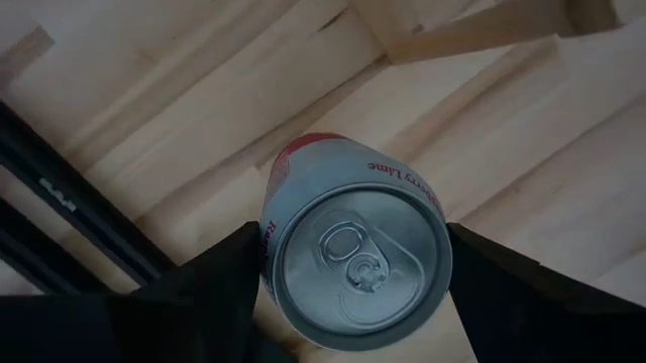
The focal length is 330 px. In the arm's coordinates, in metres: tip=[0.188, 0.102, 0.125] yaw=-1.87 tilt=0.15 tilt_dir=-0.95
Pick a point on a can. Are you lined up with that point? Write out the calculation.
Can: pixel (355, 268)
Where the gripper would land: (355, 241)
Error right in the picture ≈ -0.003 m
Error up in the picture ≈ -0.002 m
Picture right, in the arm's axes = (cos(yaw), sin(yaw)) = (cos(-1.87), sin(-1.87)) = (-0.295, -0.956)
Picture up, in the arm's axes = (-sin(yaw), cos(yaw)) = (0.956, -0.295)
Move = error right × picture right + error up × picture up = -0.003 × (-0.295, -0.956) + (-0.002) × (0.956, -0.295) = (-0.001, 0.003) m
Goal = tip + move = (0.188, 0.102) + (-0.001, 0.003) = (0.187, 0.105) m
Length of the move = √((-0.001)² + 0.003²) = 0.003 m
Lined up (within 0.02 m)? 0.003 < 0.02, so yes
